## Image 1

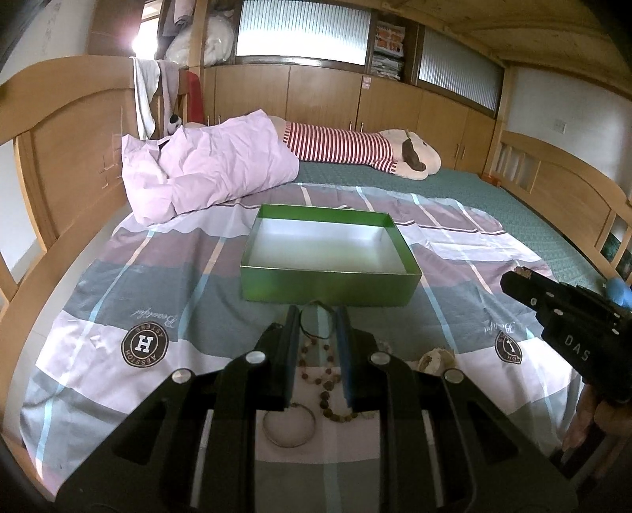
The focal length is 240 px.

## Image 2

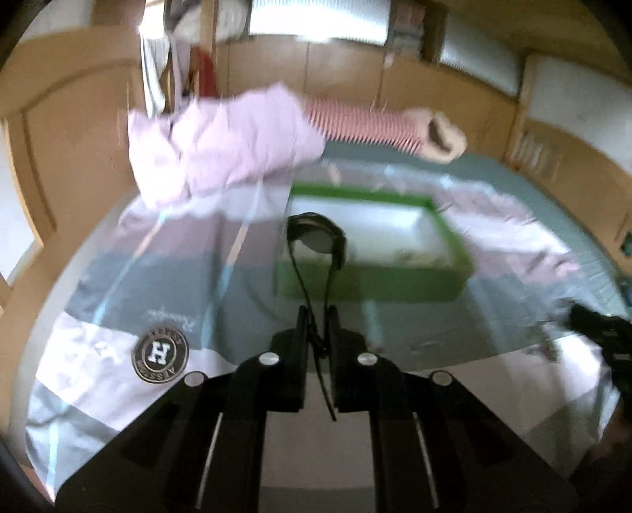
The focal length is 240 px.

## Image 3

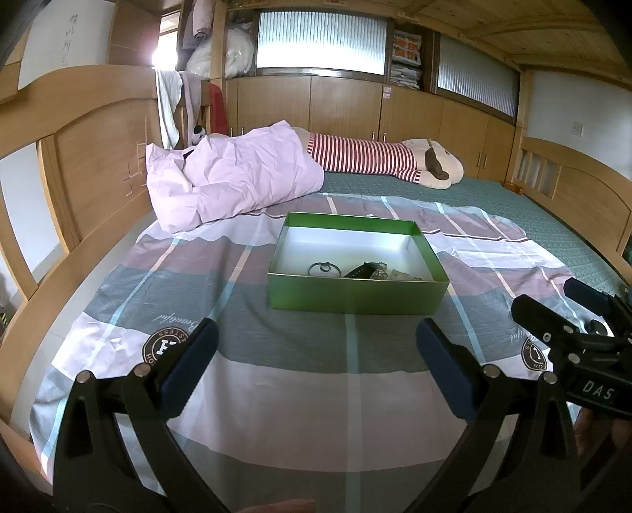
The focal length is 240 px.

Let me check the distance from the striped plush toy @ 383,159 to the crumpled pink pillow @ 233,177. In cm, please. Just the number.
71.6
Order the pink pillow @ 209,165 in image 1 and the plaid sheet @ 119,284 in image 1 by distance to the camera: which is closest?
plaid sheet
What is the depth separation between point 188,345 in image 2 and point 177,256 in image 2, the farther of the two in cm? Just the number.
11.2
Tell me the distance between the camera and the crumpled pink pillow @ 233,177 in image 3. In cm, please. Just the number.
61.4
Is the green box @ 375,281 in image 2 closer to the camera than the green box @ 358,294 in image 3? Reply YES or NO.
YES
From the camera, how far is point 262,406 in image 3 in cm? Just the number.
23.4
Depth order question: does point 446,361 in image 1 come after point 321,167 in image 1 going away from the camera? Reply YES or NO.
NO
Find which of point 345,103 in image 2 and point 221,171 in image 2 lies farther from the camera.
point 345,103 in image 2
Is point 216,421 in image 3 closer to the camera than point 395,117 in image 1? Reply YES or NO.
YES
